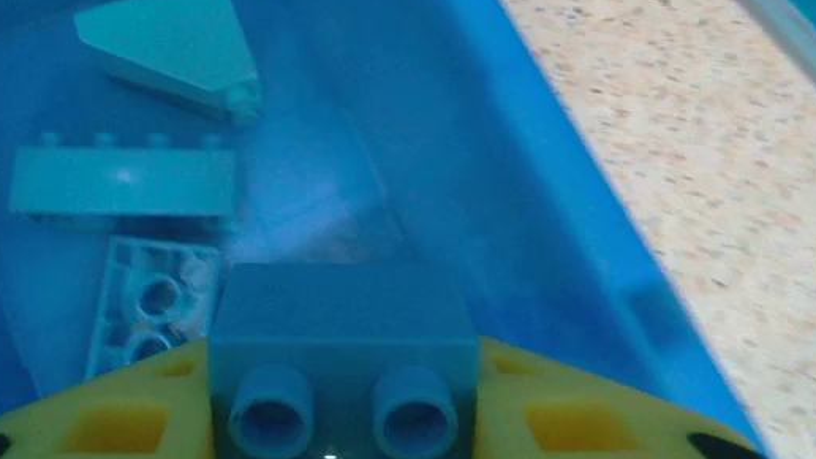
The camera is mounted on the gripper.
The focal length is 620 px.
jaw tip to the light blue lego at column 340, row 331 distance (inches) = 0.9
